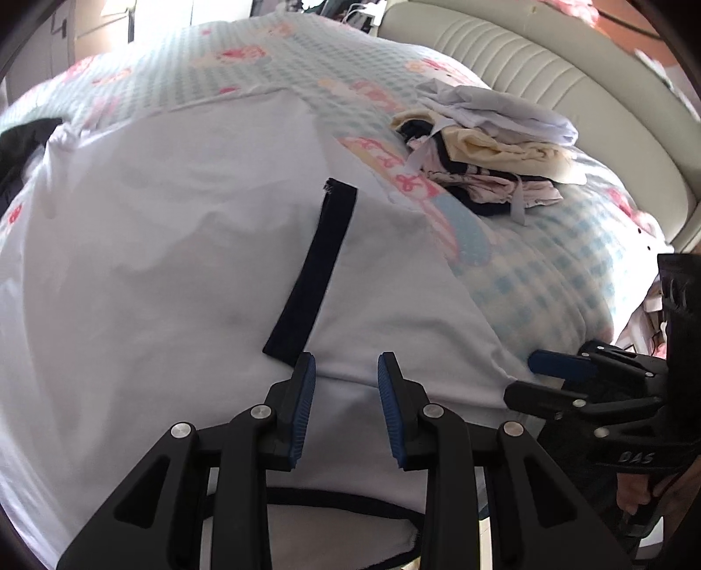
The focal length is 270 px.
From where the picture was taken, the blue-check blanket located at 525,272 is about 20 cm away.
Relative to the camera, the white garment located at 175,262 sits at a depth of 14 cm.
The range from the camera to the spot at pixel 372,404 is 13 cm.
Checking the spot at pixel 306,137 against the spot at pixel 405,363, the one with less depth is the spot at pixel 405,363.
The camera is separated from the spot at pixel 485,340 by 15 cm.
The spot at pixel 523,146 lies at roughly 22 cm from the camera.
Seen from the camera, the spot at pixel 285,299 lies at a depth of 14 cm.
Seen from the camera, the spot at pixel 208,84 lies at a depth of 31 cm.
